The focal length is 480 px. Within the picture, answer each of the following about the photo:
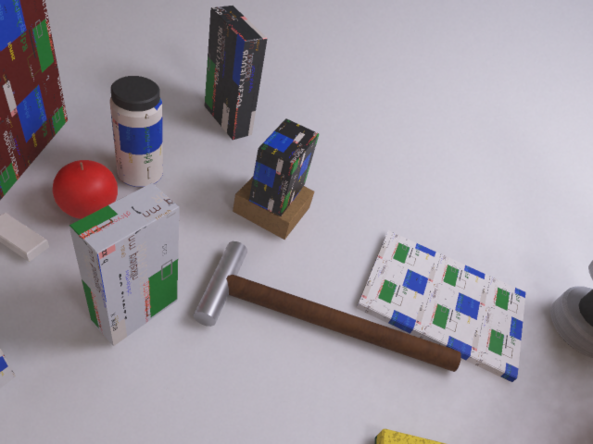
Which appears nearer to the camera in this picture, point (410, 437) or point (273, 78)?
point (410, 437)

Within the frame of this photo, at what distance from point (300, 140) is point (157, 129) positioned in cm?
18.2

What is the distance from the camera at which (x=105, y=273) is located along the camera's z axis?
0.419 meters

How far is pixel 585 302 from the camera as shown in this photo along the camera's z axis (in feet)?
2.047

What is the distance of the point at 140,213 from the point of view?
1.411 ft

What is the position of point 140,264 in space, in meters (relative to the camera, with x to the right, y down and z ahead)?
(-0.147, 0.040, 0.454)

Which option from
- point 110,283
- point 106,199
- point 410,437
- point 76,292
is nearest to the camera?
point 110,283

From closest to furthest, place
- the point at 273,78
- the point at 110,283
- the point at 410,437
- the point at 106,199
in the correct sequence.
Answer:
the point at 110,283, the point at 410,437, the point at 106,199, the point at 273,78

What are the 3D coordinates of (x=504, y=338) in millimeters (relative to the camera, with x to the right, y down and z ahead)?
(262, 146, 606)

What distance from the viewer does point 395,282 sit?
2.070 feet

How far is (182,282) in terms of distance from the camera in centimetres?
58.2

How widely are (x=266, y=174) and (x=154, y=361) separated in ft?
0.823

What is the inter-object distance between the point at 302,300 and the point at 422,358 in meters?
0.154

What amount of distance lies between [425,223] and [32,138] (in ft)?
1.866

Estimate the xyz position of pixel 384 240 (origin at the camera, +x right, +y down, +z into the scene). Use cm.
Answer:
(12.6, 2.6, 69.3)

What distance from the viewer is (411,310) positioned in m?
0.607

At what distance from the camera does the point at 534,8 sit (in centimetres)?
144.6

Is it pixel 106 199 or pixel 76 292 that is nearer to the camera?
pixel 76 292

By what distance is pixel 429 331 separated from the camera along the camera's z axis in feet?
1.938

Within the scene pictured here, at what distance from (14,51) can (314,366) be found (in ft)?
1.650

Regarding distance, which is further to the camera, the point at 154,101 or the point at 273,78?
the point at 273,78

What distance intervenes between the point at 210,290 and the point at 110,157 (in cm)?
28.1

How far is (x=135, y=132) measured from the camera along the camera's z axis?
0.593m
